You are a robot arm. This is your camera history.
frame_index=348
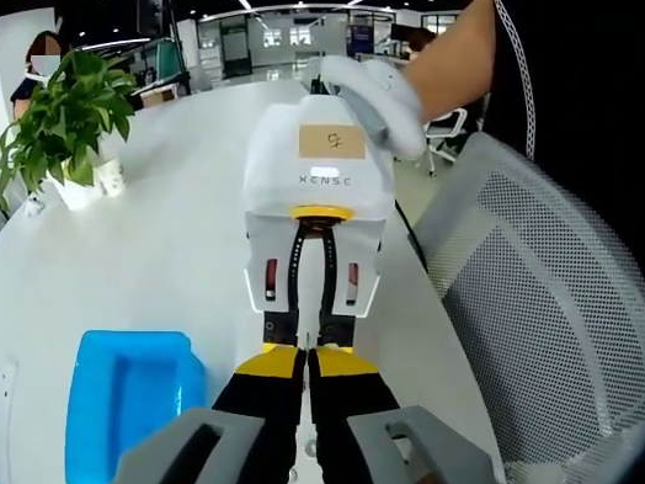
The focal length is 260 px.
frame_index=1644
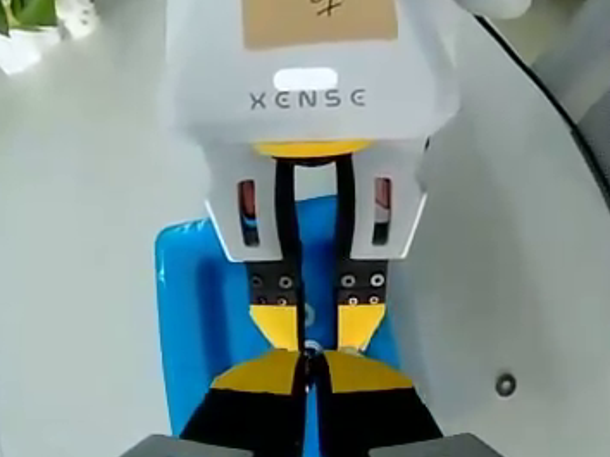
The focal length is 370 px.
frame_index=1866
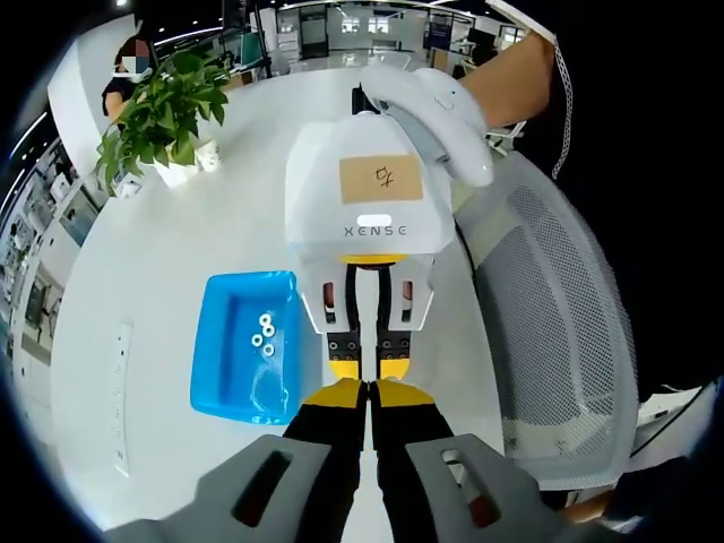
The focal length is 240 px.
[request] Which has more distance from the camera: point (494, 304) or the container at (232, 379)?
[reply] point (494, 304)
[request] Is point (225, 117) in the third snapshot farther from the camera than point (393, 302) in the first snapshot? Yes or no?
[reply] yes
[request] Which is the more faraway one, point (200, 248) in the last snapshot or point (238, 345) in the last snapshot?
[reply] point (200, 248) in the last snapshot
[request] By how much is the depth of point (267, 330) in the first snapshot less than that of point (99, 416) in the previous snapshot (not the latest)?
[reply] 2.0 inches
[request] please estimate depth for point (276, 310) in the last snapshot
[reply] ~11.3 inches
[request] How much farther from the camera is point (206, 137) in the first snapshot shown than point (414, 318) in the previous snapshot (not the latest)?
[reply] 15.2 inches
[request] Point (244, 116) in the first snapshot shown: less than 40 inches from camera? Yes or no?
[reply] yes
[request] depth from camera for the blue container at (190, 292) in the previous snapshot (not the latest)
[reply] ~8.9 inches
